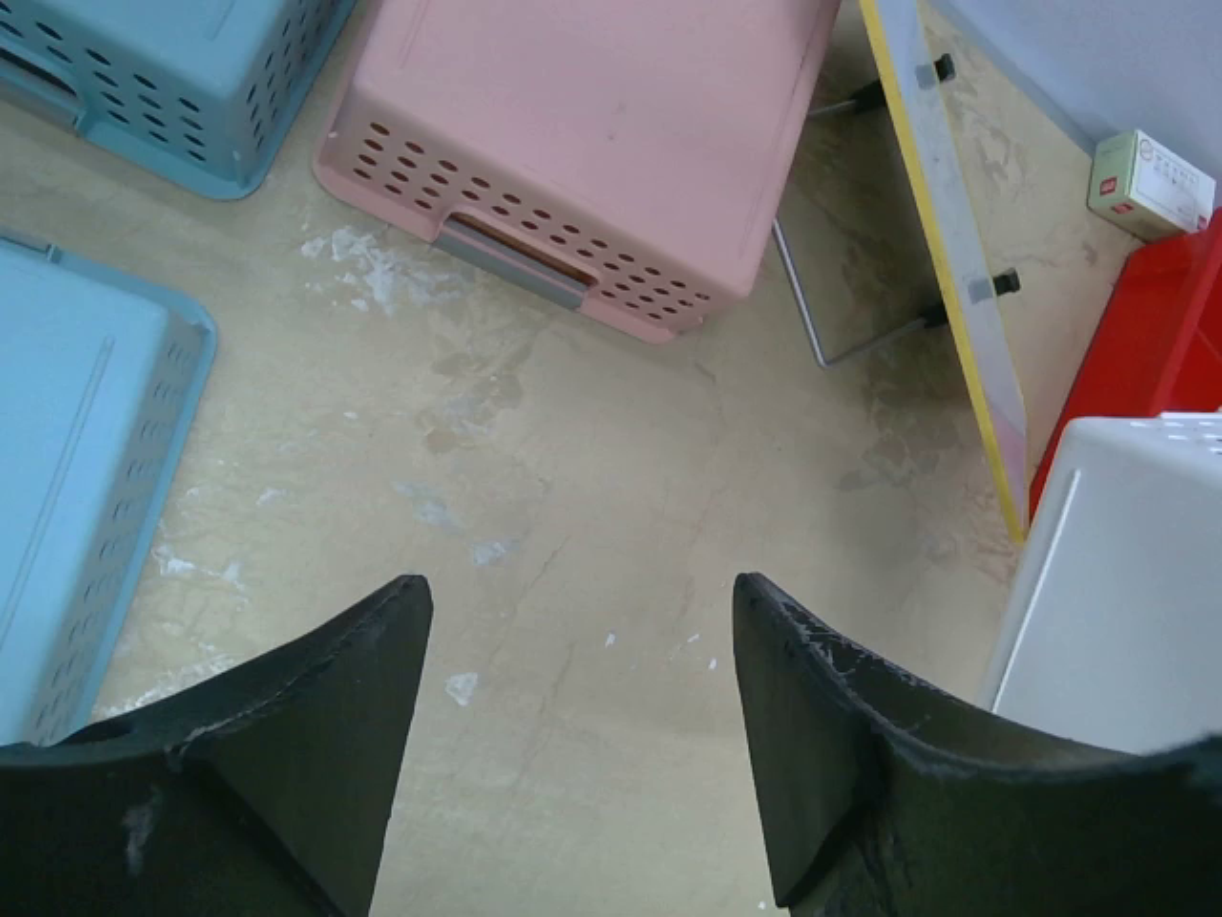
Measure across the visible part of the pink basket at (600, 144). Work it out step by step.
Actual size ≈ 19.4 cm
Edges: (356, 52), (783, 183)
Size in the image = √((783 - 356)² + (183 - 52)²) = 447 px
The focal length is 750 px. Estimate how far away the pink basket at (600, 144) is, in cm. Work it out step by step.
Distance = focal length · actual size / size in the image = 750 · 19.4 / 447 = 32.6 cm
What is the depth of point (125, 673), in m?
0.32
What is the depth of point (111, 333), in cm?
24.1
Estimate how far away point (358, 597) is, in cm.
35.7
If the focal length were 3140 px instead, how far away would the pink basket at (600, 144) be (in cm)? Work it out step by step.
Distance = focal length · actual size / size in the image = 3140 · 19.4 / 447 = 136.3 cm
